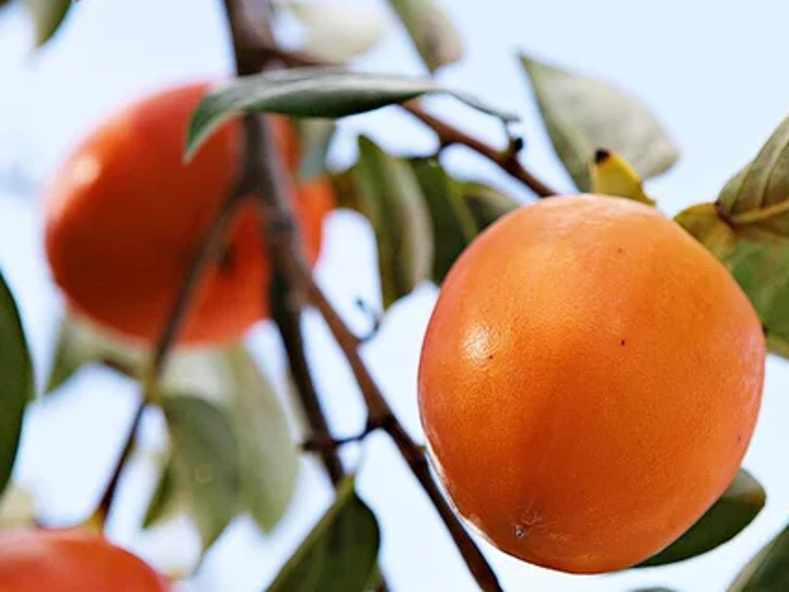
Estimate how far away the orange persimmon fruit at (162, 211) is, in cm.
92.3
